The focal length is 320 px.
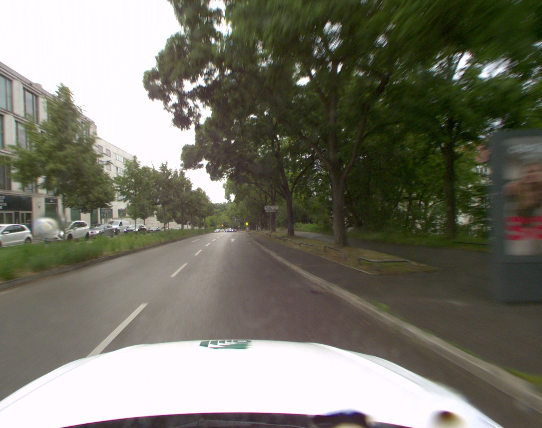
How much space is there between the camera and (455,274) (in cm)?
773

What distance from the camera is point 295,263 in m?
10.7

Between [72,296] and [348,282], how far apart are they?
19.4 feet

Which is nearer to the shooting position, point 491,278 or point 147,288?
point 491,278

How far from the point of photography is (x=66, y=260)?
9755 millimetres

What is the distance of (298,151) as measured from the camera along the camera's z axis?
77.5 ft

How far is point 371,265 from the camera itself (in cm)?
919

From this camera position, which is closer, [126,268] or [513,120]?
[126,268]

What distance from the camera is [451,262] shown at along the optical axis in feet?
30.9

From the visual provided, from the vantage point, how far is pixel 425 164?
2086cm

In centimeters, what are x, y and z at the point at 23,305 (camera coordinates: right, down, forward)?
(-468, 171, 532)

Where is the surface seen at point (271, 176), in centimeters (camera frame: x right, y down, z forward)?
(-13, -273, 2424)

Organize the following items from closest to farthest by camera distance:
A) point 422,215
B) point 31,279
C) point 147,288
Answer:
point 147,288
point 31,279
point 422,215

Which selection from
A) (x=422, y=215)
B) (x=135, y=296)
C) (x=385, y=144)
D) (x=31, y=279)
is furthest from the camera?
(x=422, y=215)

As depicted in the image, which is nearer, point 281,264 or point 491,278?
point 491,278

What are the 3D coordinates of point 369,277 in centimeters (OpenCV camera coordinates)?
(220, 145, 781)

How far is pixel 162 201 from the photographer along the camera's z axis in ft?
91.0

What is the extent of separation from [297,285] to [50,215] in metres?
67.5

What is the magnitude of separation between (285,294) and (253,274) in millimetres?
2443

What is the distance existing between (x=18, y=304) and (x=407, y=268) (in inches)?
341

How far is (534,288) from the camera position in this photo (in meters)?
5.35

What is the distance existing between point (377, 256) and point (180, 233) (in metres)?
25.2

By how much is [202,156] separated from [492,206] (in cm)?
2024
